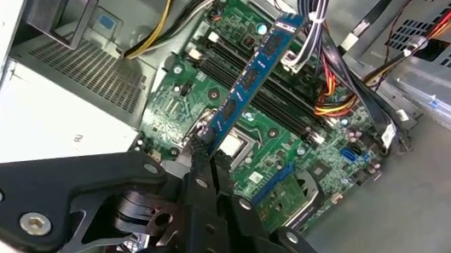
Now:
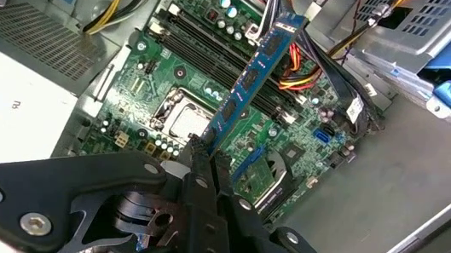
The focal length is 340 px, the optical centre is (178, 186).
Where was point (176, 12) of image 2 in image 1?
[215, 39]
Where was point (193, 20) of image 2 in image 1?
[231, 46]
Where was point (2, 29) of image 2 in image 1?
[62, 64]
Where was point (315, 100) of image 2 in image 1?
[344, 121]
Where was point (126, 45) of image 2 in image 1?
[162, 68]
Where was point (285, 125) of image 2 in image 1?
[314, 145]
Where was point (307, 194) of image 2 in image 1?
[331, 209]
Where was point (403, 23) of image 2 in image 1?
[441, 56]
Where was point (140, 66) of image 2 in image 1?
[176, 88]
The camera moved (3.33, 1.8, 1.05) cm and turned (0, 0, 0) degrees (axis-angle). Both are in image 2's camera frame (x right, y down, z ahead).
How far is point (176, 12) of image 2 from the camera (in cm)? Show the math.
In image 1: (215, 39)
Lens distortion: small
Corrected for the turn = (215, 39) rotated by (0, 0, 0) degrees = (215, 39)
Parallax in x = 215 - 176 = 39 px
Pixels from centre = 215 - 178 = 37 px
Depth = (focal length * move right - pixels from centre * move ahead) / parallax = (340 * 3.33 - 37 * 1.05) / 39 = (1132.2 - 38.85) / 39 = 1093.35 / 39 = 28.0 cm
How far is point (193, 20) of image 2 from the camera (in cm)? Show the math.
In image 1: (231, 46)
Lens distortion: small
Corrected for the turn = (231, 46) rotated by (0, 0, 0) degrees = (231, 46)
Parallax in x = 231 - 193 = 38 px
Pixels from centre = 231 - 178 = 53 px
Depth = (focal length * move right - pixels from centre * move ahead) / parallax = (340 * 3.33 - 53 * 1.05) / 38 = (1132.2 - 55.65) / 38 = 1076.55 / 38 = 28.3 cm
